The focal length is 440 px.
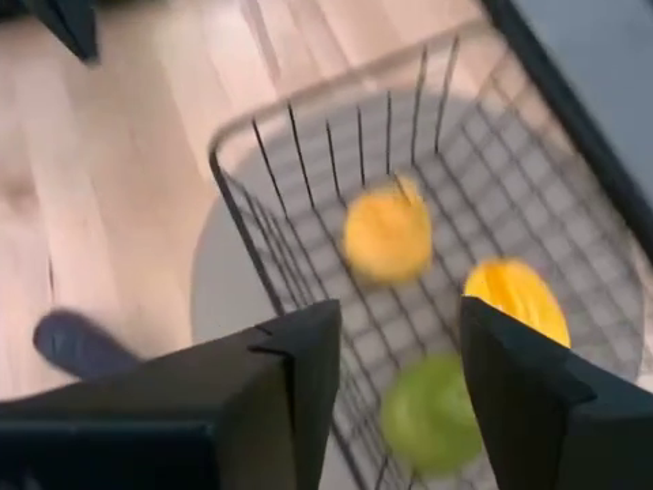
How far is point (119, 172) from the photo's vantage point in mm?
417

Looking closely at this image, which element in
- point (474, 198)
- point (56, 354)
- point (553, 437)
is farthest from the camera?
point (474, 198)

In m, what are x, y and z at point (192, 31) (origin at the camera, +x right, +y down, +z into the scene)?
(-0.139, -0.222, 0.465)

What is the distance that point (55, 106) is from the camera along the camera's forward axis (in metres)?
0.442

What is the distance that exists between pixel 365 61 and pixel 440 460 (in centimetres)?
36.8

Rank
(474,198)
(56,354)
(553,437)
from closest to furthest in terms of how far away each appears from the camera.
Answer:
(553,437)
(56,354)
(474,198)

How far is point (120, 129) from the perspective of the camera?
431mm

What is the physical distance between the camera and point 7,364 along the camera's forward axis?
1.208 ft

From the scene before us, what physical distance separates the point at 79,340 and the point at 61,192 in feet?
0.489

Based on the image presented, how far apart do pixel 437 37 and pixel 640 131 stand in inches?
9.48

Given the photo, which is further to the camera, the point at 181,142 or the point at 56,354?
the point at 181,142

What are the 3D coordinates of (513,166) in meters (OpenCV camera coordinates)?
(0.176, -0.074, 0.404)

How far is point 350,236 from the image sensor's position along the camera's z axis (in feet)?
1.120

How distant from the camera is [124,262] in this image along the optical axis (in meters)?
0.390

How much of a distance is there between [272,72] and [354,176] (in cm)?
14.1

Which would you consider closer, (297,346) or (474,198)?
(297,346)

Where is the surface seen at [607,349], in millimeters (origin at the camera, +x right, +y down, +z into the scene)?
(235, 87, 351)

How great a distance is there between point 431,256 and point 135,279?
257mm

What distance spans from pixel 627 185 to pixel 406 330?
237mm

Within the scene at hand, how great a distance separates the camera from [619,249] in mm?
373

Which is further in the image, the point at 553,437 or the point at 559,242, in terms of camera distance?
the point at 559,242

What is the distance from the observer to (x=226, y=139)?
0.424 m

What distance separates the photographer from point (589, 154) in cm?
39.0
